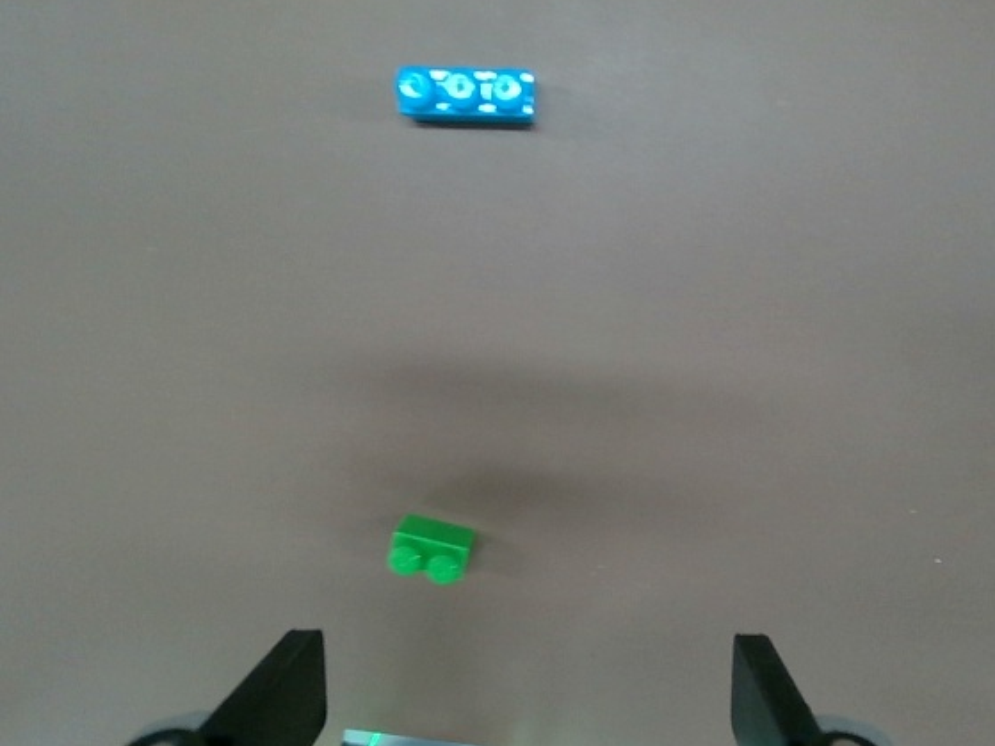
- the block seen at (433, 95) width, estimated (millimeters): 37
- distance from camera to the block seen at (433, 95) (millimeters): 480
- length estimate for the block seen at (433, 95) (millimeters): 96
